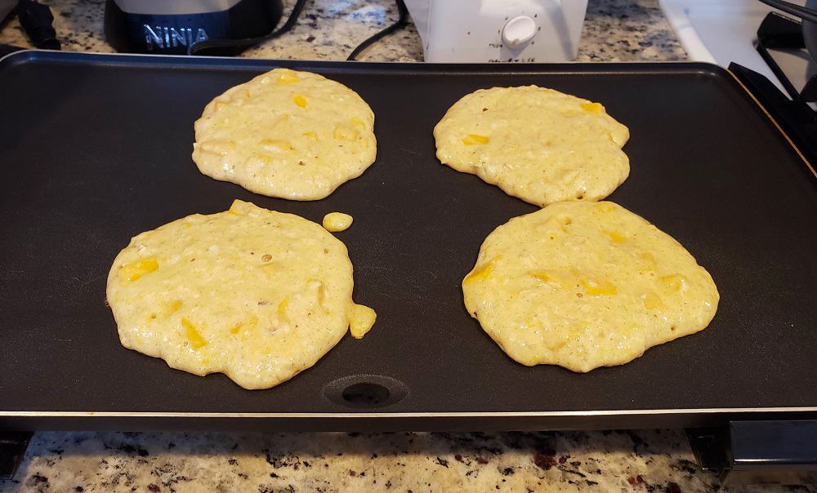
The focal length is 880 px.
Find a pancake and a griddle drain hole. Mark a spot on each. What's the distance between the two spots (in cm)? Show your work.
Pancake: pixel (234, 295), depth ~ 48.2 cm
Griddle drain hole: pixel (365, 391), depth ~ 45.1 cm
Difference in the image plane ~ 8.7 cm
Depth difference = 48.2 - 45.1 = 3.1 cm
Distance = sqrt(difference in the image plane**2 + depth difference**2) = sqrt(8.7**2 + 3.1**2) = 9.2 cm
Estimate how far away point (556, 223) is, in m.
0.529
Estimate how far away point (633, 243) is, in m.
0.521
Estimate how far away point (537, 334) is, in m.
0.472
